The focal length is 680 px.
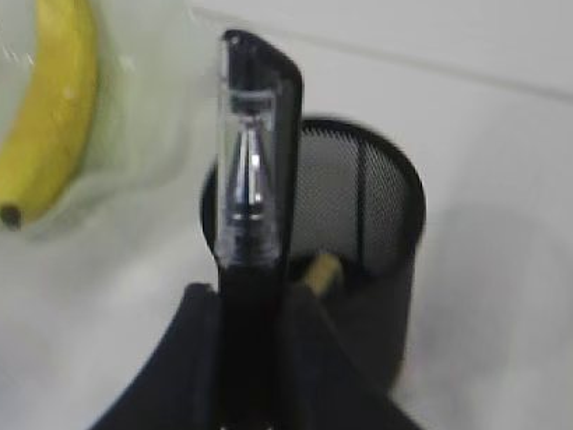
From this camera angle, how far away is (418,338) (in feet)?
1.092

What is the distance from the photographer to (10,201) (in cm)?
33.2

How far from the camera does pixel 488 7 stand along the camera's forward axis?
0.462 meters

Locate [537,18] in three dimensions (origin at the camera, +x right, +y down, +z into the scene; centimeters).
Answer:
(16.3, -12.9, 45.1)

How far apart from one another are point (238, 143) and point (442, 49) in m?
0.368

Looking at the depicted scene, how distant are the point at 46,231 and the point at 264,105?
31.4cm

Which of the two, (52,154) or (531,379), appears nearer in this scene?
(531,379)

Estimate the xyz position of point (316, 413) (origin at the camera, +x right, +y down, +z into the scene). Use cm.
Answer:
(0.3, 2.2, 8.0)

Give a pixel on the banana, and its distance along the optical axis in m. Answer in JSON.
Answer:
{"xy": [55, 90], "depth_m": 0.398}

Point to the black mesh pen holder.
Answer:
(361, 215)

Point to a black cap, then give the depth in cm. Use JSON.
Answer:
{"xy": [249, 166], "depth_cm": 10.6}

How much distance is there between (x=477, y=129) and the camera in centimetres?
40.3

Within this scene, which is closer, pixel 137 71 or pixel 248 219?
pixel 248 219

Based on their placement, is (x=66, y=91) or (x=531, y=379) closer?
(x=531, y=379)

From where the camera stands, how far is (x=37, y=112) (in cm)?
38.1

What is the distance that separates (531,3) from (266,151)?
16.24 inches

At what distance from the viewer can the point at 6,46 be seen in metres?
0.454

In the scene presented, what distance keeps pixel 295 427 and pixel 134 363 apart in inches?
10.64

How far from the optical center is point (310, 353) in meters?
0.094

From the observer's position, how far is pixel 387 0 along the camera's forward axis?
476 mm
